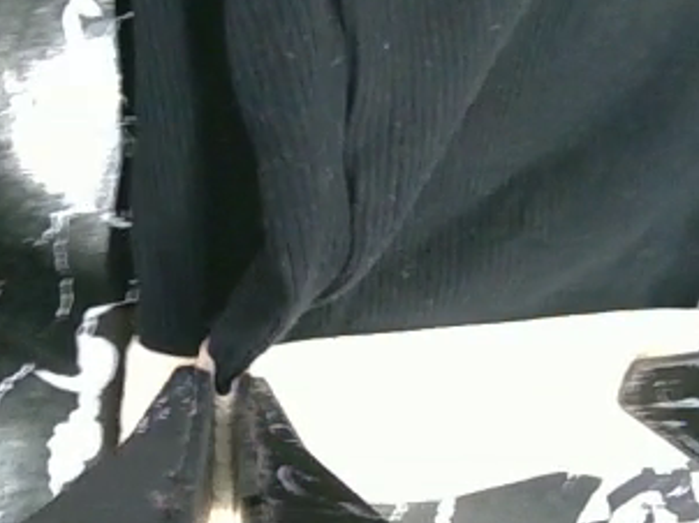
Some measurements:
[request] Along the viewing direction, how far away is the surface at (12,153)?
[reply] around 0.144 metres
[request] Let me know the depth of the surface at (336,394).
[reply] around 0.176 metres
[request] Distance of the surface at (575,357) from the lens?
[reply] around 0.204 metres
